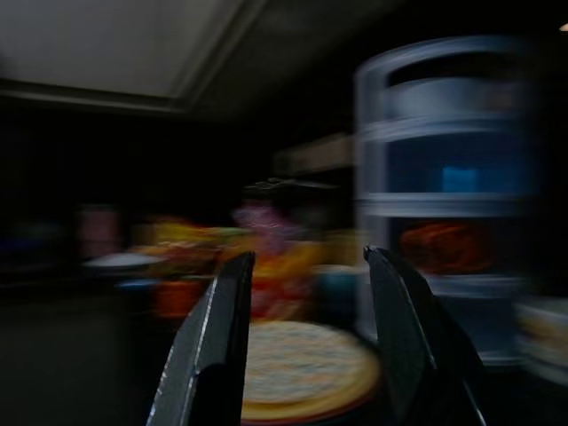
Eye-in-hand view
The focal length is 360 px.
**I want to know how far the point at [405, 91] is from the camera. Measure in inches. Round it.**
19 in.

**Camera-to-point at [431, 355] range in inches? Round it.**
3 in.

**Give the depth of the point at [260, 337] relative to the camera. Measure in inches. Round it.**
18 in.

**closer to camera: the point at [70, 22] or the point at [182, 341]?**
The point at [182, 341].

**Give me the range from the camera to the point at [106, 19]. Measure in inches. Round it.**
34 in.

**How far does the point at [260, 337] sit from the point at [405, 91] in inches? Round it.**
15 in.

